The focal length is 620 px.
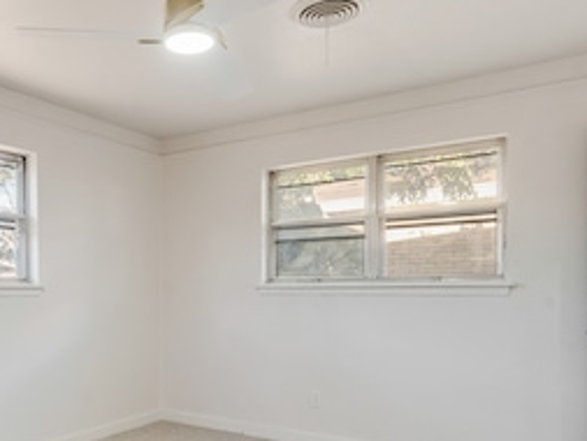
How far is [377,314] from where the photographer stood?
4.36m

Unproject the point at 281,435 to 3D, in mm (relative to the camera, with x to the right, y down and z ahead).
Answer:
(-102, 1585, 4522)

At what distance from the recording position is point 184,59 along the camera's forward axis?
335 cm

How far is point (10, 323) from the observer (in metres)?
3.59

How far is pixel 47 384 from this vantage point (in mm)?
3832

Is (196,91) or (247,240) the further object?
(247,240)

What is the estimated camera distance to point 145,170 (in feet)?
16.3

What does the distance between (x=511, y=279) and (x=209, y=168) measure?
2273 millimetres

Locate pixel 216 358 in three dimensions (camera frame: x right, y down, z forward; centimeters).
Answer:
(-62, 110, 482)

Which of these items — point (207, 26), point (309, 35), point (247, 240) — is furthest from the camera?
point (247, 240)

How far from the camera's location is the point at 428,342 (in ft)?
13.8

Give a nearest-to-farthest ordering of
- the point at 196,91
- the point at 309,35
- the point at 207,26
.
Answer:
the point at 207,26
the point at 309,35
the point at 196,91

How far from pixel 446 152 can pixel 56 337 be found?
2823 millimetres

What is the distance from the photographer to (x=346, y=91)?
14.1ft

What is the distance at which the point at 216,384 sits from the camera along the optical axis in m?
4.81

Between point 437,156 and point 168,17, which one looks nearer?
point 168,17

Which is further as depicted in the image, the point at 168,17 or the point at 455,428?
the point at 455,428

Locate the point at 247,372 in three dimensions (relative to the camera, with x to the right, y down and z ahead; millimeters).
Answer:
(-371, 1171, 4702)

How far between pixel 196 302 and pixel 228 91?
2.46 metres

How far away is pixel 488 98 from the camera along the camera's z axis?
4.20 metres

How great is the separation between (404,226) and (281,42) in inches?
64.2

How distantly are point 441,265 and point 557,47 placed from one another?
1.34 metres

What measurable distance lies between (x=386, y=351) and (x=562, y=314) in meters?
1.00
